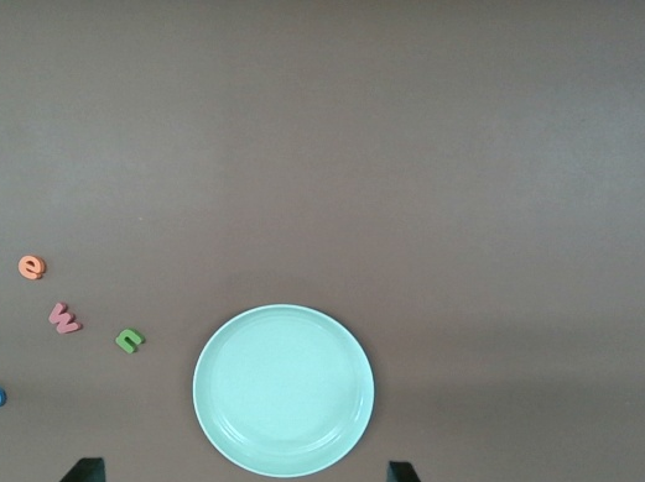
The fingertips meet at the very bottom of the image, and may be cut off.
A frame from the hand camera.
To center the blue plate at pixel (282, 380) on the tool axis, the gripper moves 0.016 meters right and 0.076 meters down.
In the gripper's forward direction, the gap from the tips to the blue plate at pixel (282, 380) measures 0.371 meters.
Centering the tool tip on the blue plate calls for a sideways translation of 0.016 meters right.
